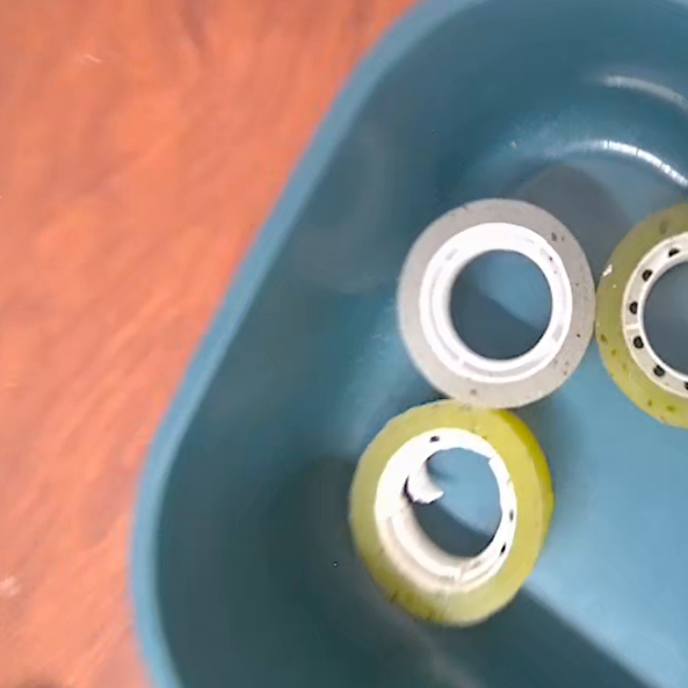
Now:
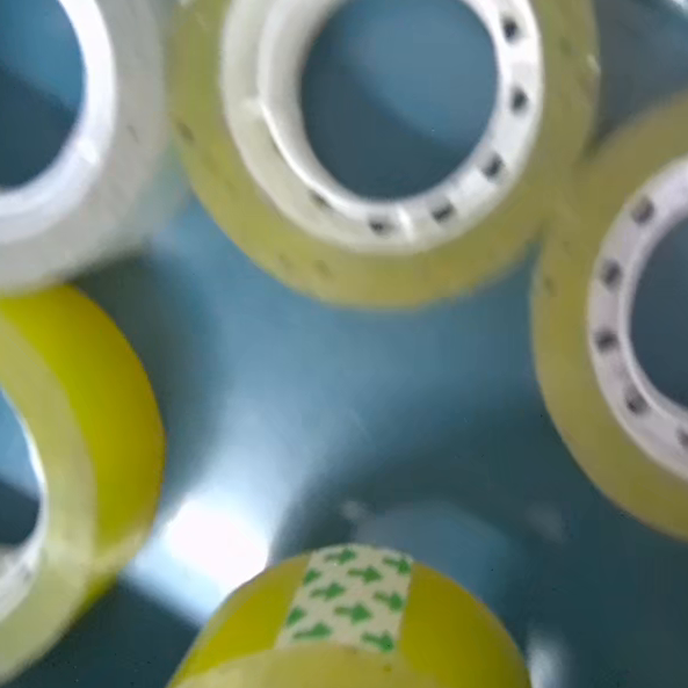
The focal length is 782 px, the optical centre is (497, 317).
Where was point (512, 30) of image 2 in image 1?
out of view
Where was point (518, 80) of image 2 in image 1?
out of view
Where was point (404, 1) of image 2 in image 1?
out of view
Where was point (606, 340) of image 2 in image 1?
out of view
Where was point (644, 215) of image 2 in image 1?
out of view
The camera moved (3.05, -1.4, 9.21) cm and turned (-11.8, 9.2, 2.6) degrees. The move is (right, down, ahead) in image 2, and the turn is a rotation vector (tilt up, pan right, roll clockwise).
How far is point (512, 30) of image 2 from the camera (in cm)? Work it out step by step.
In image 1: out of view, so can't triangulate
Depth ≈ 8.9 cm
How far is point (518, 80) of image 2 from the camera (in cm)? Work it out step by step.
In image 1: out of view, so can't triangulate
Depth ≈ 8.9 cm
